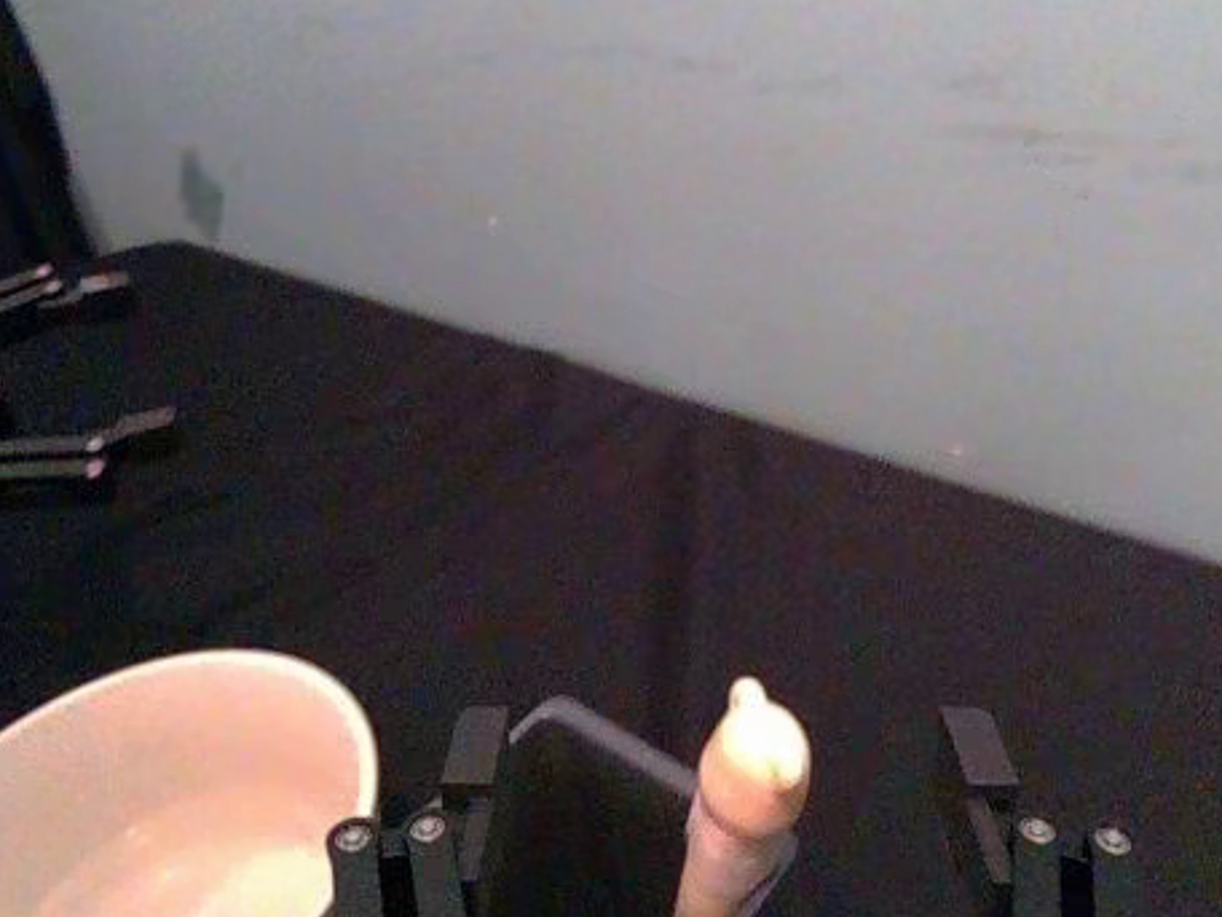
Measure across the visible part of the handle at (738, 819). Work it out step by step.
Real size ~ 1.7 cm
Endpoints: (689, 810), (794, 831)
Size in the image = sqrt((794 - 689)**2 + (831 - 810)**2) = 107 px
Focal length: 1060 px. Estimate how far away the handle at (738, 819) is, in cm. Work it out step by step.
Depth = focal length * real size / size in the image = 1060 * 1.7 / 107 = 16.8 cm
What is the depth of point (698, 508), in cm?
47.7
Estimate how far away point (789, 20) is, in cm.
42.4
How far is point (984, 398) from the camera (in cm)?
45.3
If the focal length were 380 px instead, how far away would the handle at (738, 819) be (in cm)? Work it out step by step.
Depth = focal length * real size / size in the image = 380 * 1.7 / 107 = 6.0 cm
